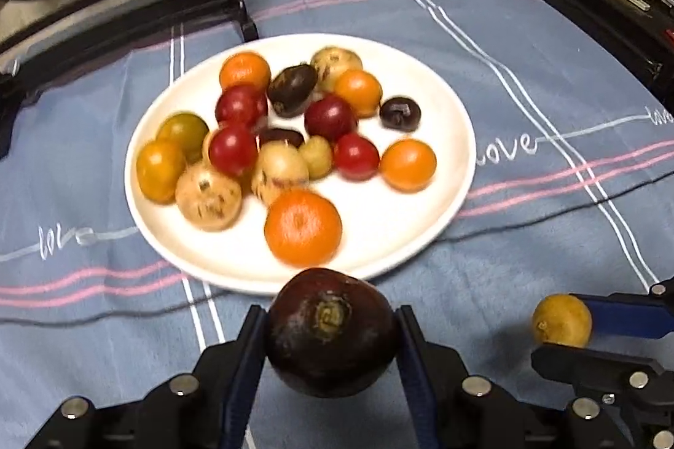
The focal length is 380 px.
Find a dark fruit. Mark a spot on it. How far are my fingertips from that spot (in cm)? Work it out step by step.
Where the fingertips would meet: pixel (327, 315), depth ≈ 13.1 cm
Dark fruit: pixel (330, 342), depth ≈ 10.3 cm
Forward = object depth - fingertip depth = 10.3 - 13.1 = -2.8 cm
Right of the fingertips ≈ 0.1 cm
Down from the fingertips ≈ 0.1 cm
Total distance = √(forward² + right² + down²) = √((-2.8)² + 0.1² + 0.1²) = 2.8 cm
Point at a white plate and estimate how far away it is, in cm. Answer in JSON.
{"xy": [388, 225], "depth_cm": 24.3}
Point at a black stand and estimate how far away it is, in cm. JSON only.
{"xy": [173, 7], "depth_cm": 37.7}
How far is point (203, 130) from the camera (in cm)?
26.3
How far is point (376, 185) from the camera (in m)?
0.26
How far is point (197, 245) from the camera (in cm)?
23.2
